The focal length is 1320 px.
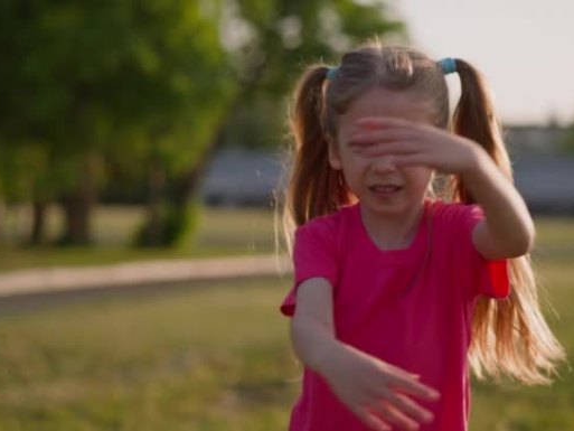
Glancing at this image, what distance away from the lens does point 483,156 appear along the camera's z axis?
2.59 metres

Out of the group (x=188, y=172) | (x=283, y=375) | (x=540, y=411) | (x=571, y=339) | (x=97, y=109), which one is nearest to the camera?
(x=540, y=411)

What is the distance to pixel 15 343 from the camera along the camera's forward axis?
1341 cm

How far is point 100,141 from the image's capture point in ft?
102

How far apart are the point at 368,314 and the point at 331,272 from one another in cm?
12

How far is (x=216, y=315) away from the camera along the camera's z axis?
17.3m

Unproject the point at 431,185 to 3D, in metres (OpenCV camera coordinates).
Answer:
(0.37, -0.08, 3.35)

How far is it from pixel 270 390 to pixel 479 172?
7514mm

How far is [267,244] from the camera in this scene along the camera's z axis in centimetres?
4369

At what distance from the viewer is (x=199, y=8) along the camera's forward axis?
102ft

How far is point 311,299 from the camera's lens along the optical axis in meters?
2.81

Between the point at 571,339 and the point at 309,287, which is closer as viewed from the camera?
the point at 309,287

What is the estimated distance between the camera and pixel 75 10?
29045 millimetres

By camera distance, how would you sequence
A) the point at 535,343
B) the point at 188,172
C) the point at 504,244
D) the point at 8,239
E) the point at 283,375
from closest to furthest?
1. the point at 504,244
2. the point at 535,343
3. the point at 283,375
4. the point at 188,172
5. the point at 8,239

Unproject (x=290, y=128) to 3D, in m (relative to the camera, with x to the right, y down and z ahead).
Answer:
(0.01, -0.24, 3.61)

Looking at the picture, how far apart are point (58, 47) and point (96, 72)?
3.23 feet

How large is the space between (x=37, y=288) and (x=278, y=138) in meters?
19.8

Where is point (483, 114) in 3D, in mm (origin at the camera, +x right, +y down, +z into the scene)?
(494, -253, 3296)

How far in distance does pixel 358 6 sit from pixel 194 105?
30.8ft

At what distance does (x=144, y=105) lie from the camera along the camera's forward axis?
3016 cm

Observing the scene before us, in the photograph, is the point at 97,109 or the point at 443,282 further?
the point at 97,109

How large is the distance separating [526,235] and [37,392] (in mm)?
7438

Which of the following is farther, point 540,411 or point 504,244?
point 540,411
